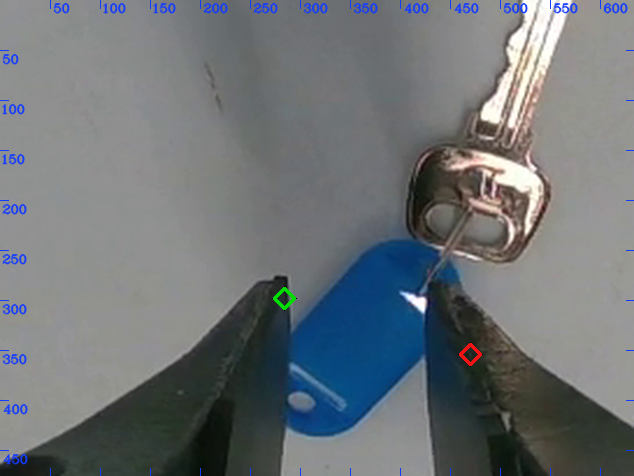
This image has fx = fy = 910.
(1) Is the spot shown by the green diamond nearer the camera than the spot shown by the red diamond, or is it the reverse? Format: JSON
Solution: {"result": "spot shown by the red diamond"}
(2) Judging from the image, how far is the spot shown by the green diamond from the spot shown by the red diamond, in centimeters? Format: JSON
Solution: {"result_cm": 4.6}
